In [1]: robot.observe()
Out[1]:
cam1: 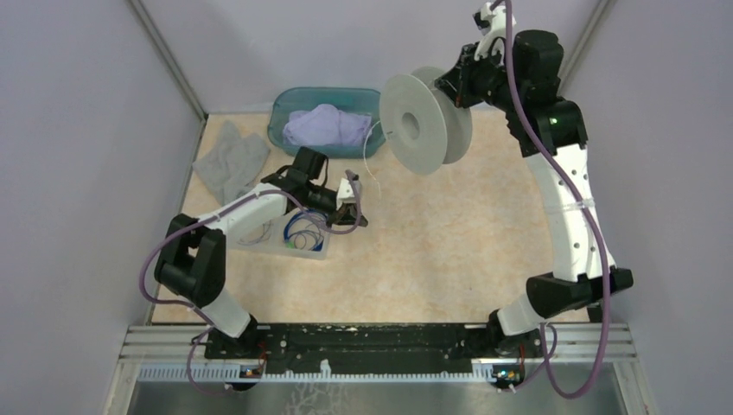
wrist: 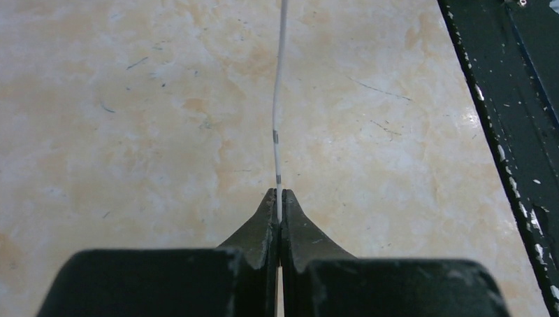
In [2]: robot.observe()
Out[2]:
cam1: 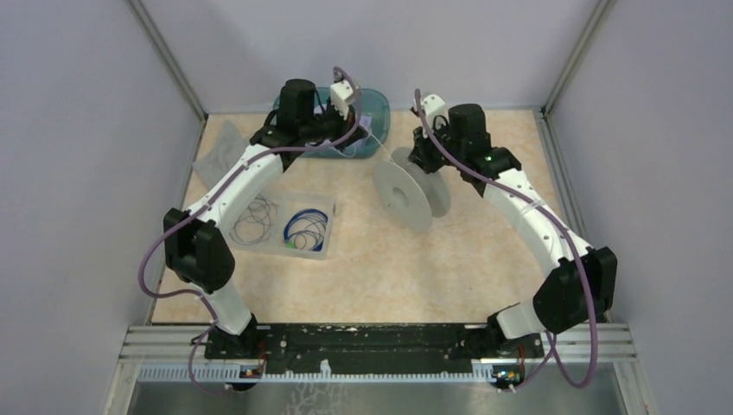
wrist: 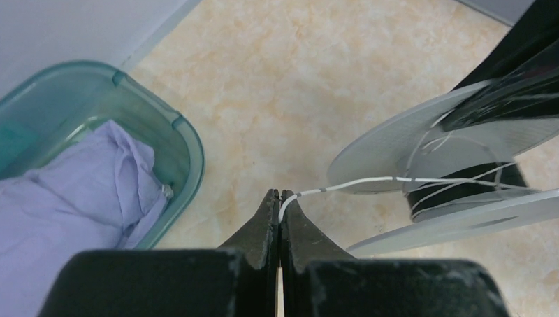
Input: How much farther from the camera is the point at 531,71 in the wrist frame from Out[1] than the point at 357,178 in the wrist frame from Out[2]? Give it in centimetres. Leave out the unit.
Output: 5.8
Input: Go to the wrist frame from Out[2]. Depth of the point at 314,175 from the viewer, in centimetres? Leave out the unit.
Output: 42.4
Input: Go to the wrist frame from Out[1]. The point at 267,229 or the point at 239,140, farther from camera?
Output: point at 239,140
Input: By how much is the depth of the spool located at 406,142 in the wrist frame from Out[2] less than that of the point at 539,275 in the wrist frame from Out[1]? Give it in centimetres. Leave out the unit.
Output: 5.4
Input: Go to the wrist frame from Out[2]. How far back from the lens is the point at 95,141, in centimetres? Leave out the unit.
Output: 36.2
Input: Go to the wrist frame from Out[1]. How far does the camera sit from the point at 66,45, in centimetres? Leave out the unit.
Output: 31.3
